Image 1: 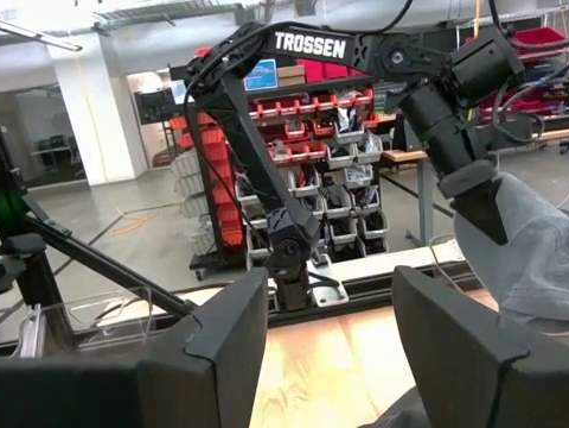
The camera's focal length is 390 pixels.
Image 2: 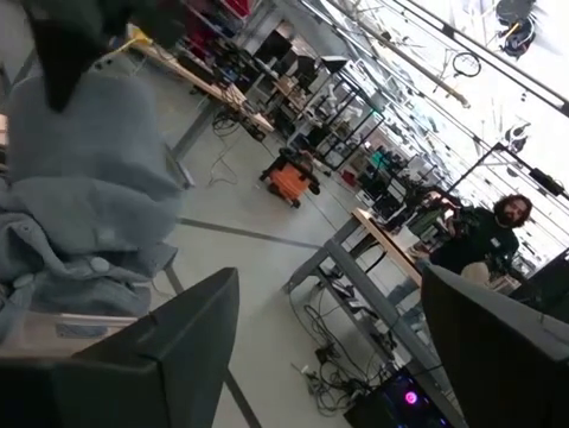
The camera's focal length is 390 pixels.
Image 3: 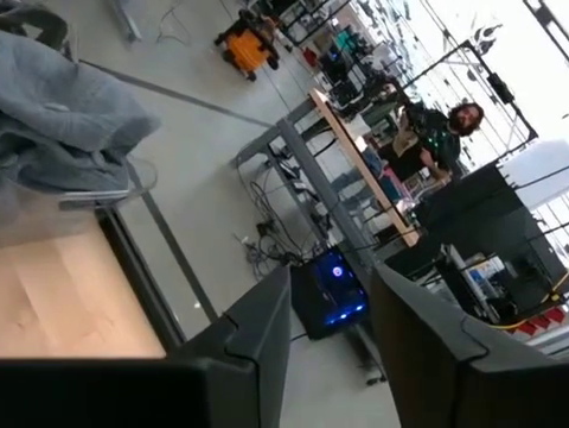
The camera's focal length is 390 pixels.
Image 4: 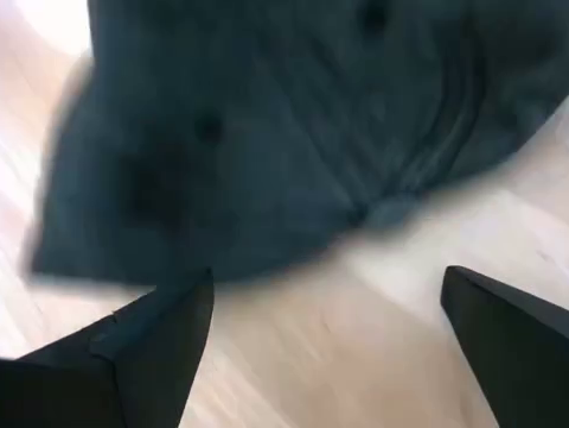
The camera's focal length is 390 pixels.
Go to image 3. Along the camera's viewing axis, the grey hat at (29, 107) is 27 cm out.
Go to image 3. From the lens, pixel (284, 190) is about 332 cm away.
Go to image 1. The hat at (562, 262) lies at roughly 32 cm from the camera.
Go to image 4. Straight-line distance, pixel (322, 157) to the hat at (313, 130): 1 cm.
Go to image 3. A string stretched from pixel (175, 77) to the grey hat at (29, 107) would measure 291 cm.
